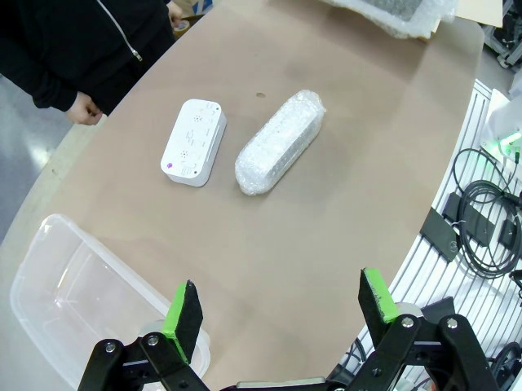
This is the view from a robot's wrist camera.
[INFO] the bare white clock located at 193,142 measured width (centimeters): 8.0
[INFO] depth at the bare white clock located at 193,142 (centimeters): 44.5
